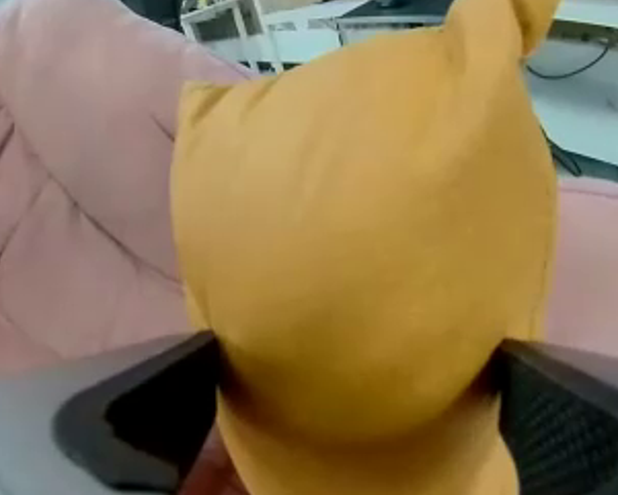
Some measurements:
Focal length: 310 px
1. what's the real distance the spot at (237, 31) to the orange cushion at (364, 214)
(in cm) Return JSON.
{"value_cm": 337.9}
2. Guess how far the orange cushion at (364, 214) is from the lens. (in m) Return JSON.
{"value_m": 0.060}
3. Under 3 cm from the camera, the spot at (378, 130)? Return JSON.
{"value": false}
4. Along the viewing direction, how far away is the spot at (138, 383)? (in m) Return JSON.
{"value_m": 0.060}
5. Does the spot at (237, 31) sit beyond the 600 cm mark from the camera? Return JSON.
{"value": false}
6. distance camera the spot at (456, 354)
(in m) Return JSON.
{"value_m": 0.066}
